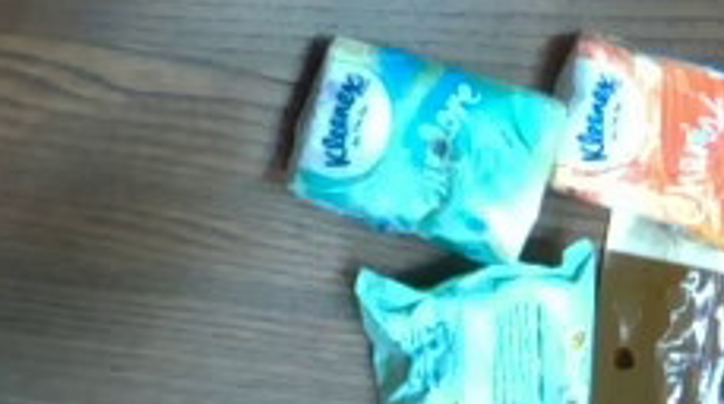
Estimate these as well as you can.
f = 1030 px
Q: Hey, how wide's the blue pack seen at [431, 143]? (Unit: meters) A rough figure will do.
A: about 0.05 m
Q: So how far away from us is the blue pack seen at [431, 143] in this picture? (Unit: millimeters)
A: about 313 mm
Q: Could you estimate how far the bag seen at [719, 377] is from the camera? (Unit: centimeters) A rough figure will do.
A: about 33 cm
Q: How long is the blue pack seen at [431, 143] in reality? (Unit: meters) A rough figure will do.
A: about 0.08 m
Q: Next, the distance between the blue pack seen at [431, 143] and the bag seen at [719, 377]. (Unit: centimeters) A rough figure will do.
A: about 13 cm
